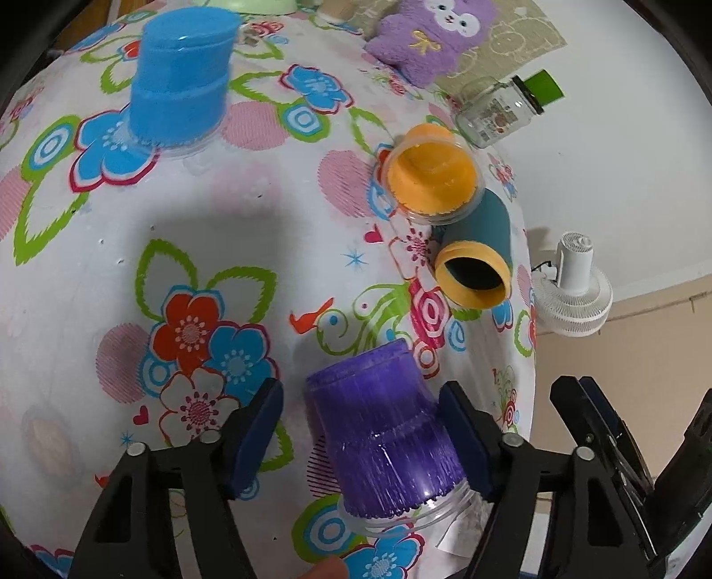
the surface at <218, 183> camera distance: 5.2 inches
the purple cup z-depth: 4.3 inches
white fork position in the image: not visible
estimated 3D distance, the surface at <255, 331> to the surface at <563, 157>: 27.7 inches
